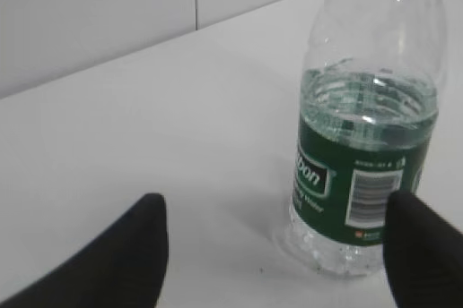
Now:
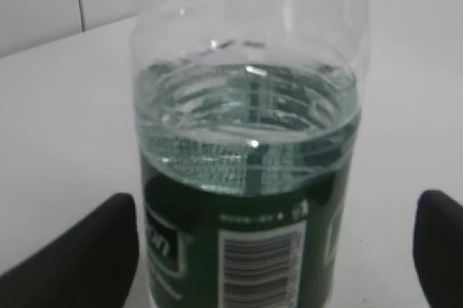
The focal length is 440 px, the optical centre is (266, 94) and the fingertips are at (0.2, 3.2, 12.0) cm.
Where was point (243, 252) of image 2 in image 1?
[366, 183]
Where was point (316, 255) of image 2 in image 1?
[406, 192]
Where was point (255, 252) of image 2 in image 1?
[372, 184]
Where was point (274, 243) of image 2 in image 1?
[383, 181]
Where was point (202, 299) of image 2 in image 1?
[336, 211]
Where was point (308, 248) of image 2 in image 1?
[402, 187]
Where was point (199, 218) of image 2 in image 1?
[342, 162]
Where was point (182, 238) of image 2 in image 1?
[330, 173]
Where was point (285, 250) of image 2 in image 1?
[389, 185]
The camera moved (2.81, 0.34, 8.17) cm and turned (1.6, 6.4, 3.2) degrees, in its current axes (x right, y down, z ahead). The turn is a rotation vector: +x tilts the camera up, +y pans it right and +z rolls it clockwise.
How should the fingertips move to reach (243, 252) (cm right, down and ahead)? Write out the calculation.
Same point in image 1: (366, 183)
Lens distortion: small
Corrected for the turn = (366, 183) rotated by (-1.6, -6.4, -3.2) degrees = (321, 190)
Shift in x = 321 - 243 = 78 px
Pixels from centre = 321 - 266 = 55 px
Depth = (focal length × move right - pixels from centre × move ahead) / shift = (440 × 2.81 - 55 × 8.17) / 78 = (1236.4 - 449.35) / 78 = 787.05 / 78 = 10.1 cm
Right of the camera = (x - centre x) × depth / focal length = (243 - 266) × 10.1 / 440 = -0.5 cm
Down from the camera = (y - centre y) × depth / focal length = (252 - 94) × 10.1 / 440 = 3.6 cm
Offset = (right, down, depth) - fingertips = (-0.5, 3.6, 10.1) - (0.2, 3.2, 12.0) = (-0.7, 0.4, -1.9) cm
Would closing now pinch that exact spot? yes
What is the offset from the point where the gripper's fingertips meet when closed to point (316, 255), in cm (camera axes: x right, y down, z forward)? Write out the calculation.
Same point in image 1: (406, 192)
Lens distortion: small
Corrected for the turn = (406, 192) rotated by (-1.6, -6.4, -3.2) degrees = (360, 195)
Shift in y = 195 - 255 = -60 px
Pixels from centre = 195 - 94 = 101 px
Depth = (focal length × move down - pixels from centre × move ahead) / shift = (440 × 0.34 - 101 × 8.17) / (-60) = (149.6 - 825.17) / (-60) = -675.57 / (-60) = 11.3 cm
Right of the camera = (x - centre x) × depth / focal length = (316 - 266) × 11.3 / 440 = 1.3 cm
Down from the camera = (y - centre y) × depth / focal length = (255 - 94) × 11.3 / 440 = 4.1 cm
Offset = (right, down, depth) - fingertips = (1.3, 4.1, 11.3) - (0.2, 3.2, 12.0) = (1.1, 0.9, -0.7) cm
Would closing now pinch that exact spot? yes
